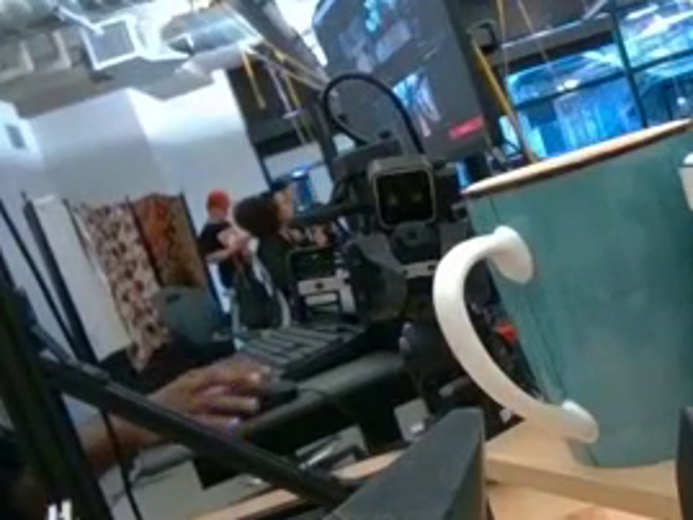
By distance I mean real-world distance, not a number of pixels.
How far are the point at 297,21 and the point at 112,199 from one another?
5.075 feet

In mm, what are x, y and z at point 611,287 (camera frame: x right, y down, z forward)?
(94, 9, 286)

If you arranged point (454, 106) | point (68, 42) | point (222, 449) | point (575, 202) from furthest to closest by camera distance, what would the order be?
point (68, 42) > point (454, 106) > point (222, 449) > point (575, 202)

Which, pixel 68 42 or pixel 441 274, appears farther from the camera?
pixel 68 42

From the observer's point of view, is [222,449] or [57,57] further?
[57,57]

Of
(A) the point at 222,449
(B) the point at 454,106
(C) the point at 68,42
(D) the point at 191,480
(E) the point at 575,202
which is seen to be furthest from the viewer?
(C) the point at 68,42

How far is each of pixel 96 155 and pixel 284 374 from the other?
4.430 meters

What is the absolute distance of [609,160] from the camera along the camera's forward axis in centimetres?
28.0

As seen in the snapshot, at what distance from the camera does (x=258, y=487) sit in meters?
0.957

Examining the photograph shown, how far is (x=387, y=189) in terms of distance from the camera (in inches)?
26.31

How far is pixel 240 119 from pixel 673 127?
5215 mm

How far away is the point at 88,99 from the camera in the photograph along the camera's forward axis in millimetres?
5289

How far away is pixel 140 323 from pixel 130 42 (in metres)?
1.834

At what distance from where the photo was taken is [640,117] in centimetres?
546.0

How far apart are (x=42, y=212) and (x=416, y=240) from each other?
4535mm

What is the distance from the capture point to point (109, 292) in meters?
4.386

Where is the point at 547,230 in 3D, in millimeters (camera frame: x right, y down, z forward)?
(71, -11, 291)

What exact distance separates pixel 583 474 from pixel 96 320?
13.933 feet

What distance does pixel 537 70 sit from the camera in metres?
5.525

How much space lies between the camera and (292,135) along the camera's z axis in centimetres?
540.9

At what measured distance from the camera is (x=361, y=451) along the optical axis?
3.351ft

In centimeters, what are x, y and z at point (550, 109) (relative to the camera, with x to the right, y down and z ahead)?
(137.2, -101.8, 553.3)

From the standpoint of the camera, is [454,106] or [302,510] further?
[454,106]
